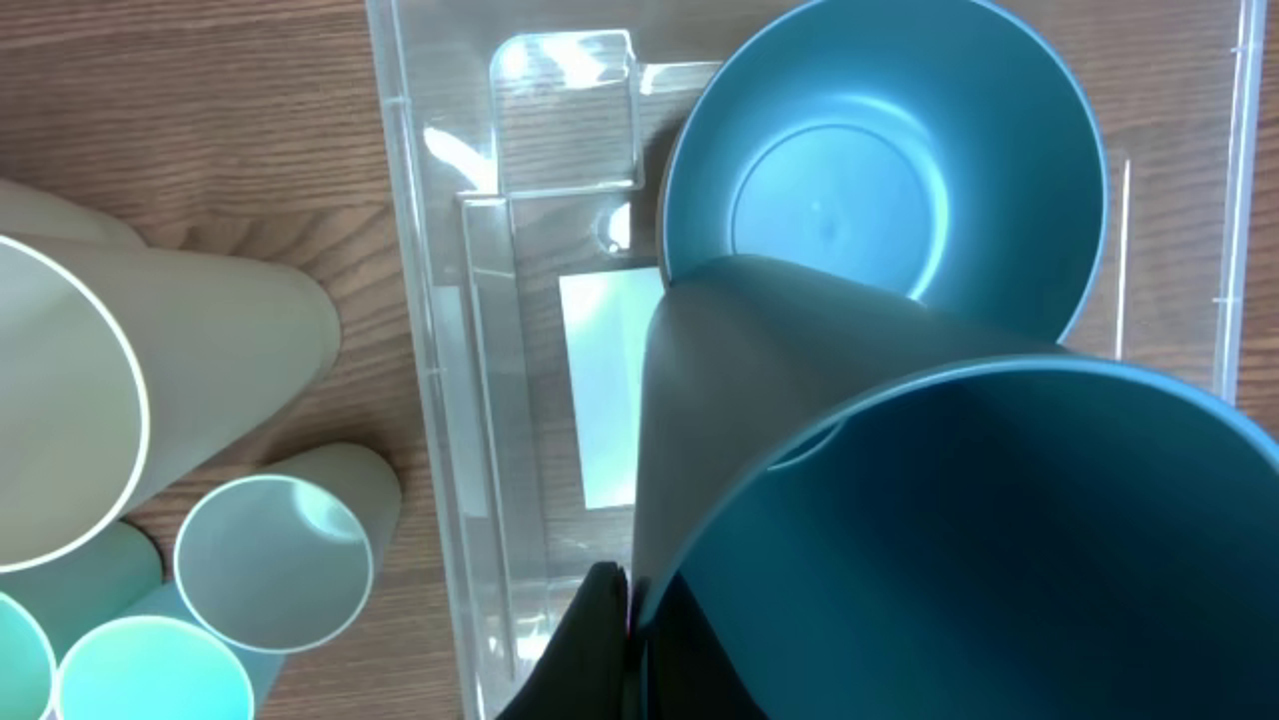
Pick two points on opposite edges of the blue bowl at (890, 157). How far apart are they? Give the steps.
Actual size ≈ 16.0 cm
Edges: (688, 121), (1105, 185)
Apparent size = √((1105 − 688)² + (185 − 121)²) = 422 px
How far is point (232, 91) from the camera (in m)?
0.30
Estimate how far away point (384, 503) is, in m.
0.30
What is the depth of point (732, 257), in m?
0.29
